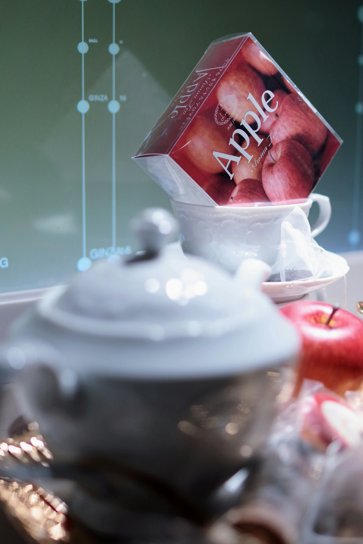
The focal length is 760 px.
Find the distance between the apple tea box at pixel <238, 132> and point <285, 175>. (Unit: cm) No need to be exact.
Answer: 4cm
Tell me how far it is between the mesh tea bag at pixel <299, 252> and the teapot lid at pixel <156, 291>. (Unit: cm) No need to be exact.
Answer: 21cm
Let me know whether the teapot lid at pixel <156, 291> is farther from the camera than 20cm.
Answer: Yep
